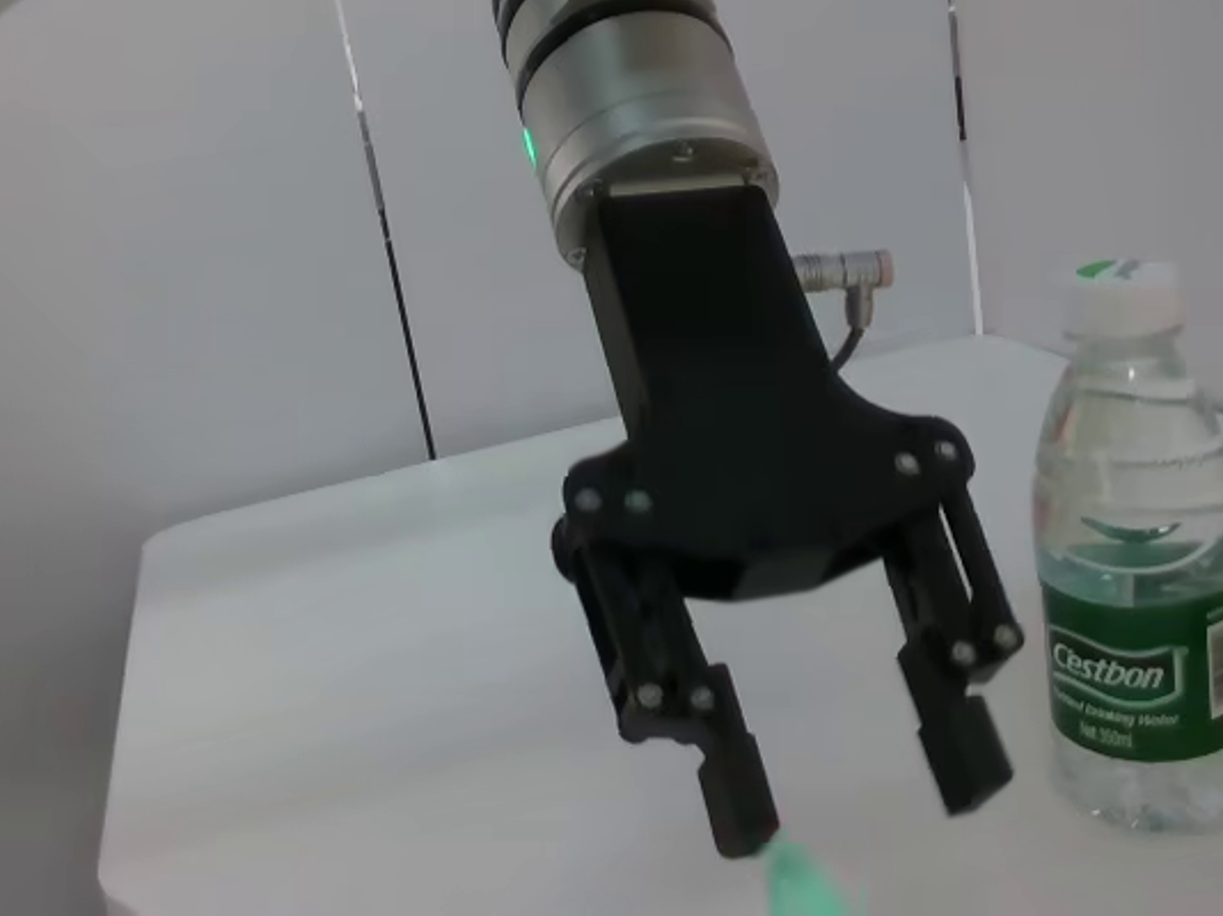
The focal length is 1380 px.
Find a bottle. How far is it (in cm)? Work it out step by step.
Location: (1141, 619)
Edges: (1129, 259), (1147, 829)
Size in the image = sqrt((1147 - 1129)^2 + (829 - 259)^2) = 570 px
True size ≈ 17.8 cm
Depth = focal length * true size / size in the image = 1380 * 17.8 / 570 = 43.1 cm
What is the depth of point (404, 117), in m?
0.887
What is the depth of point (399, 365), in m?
0.929
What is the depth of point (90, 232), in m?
0.866
